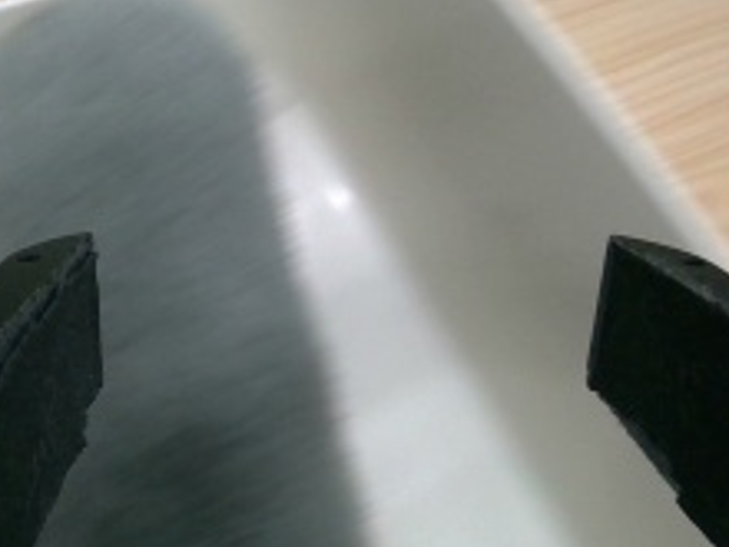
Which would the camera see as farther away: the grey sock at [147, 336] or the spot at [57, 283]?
the grey sock at [147, 336]
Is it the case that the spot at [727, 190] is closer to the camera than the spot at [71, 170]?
no
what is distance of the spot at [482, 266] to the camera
22.1 centimetres
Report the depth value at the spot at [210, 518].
19.6 centimetres
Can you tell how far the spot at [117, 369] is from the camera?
20.4 centimetres
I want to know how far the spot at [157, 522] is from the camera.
19.3 centimetres
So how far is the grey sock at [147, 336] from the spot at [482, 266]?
10.2 centimetres
